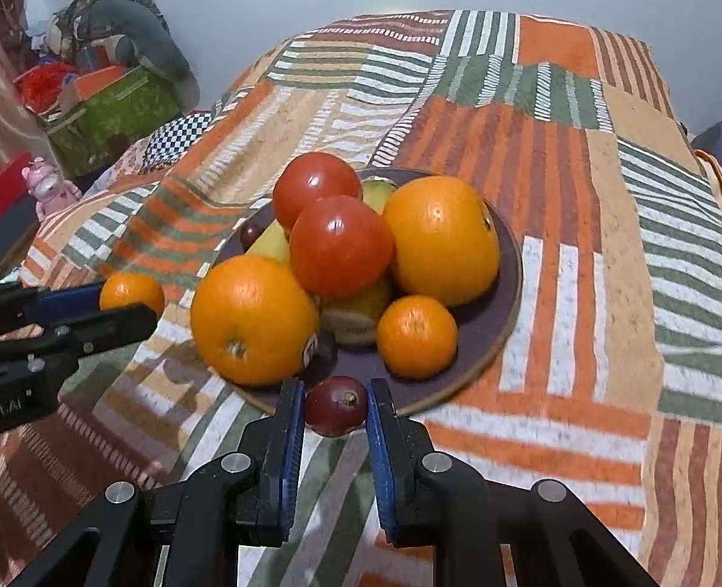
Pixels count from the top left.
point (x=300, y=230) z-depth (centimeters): 16
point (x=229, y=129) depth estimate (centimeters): 36
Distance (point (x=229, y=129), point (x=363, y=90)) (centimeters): 16
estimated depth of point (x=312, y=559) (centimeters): 13
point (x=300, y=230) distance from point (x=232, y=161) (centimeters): 23
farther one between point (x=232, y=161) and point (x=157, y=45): point (x=157, y=45)
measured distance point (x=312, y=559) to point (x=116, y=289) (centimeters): 15
